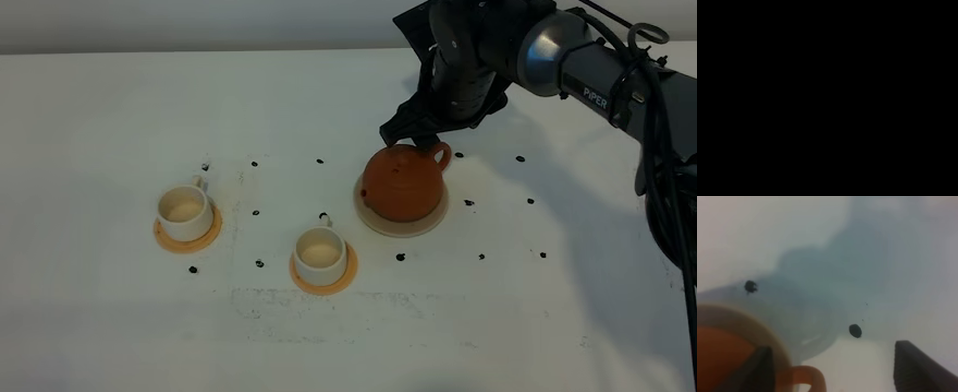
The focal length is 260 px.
Lining my fingers up with the teapot seen at (707, 357) takes a sideways move of 68 mm left.
To point right at the teapot seen at (707, 357), the image-frame shift for the gripper is down.
The distance from the camera to the teapot seen at (707, 357) is 149 mm.
